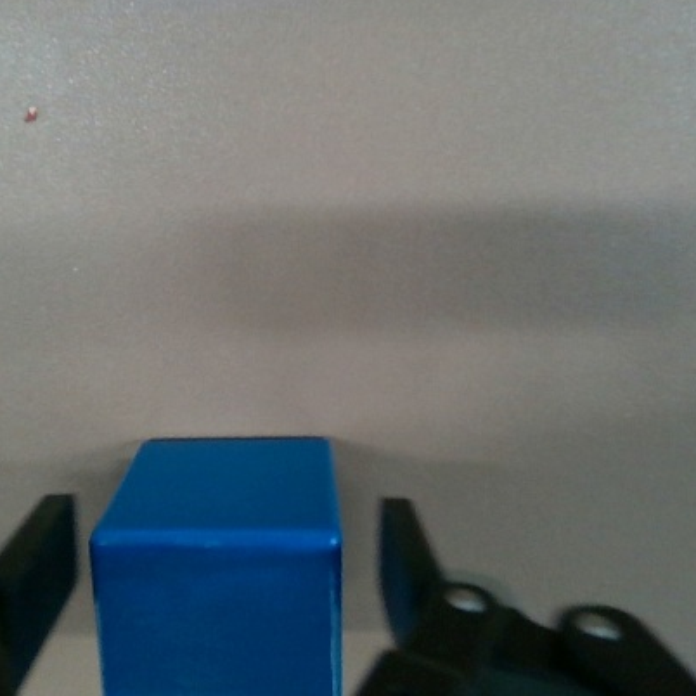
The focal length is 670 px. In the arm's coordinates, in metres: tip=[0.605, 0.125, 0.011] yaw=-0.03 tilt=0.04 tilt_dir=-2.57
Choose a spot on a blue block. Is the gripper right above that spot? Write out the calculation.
Blue block: at (219, 565)
Spot straight below the gripper: (233, 527)
Offset right in the picture ≈ 0.000 m
Offset up in the picture ≈ 0.008 m (measured parallel to the ground, though from here the point appears below the landing spot)
Picture right, in the arm's axes = (cos(yaw), sin(yaw)) = (cos(-0.03), sin(-0.03)) = (1.000, -0.030)
Picture up, in the arm's axes = (-sin(yaw), cos(yaw)) = (0.030, 1.000)
Move = offset right × picture right + offset up × picture up = 0.000 × (1.000, -0.030) + 0.008 × (0.030, 1.000) = (0.000, 0.008) m
Target = tip + move = (0.605, 0.125) + (0.000, 0.008) = (0.605, 0.133) m
Distance to move = √(0.000² + 0.008²) = 0.008 m
Lined up (within 0.02 m)? 0.008 < 0.02, so yes
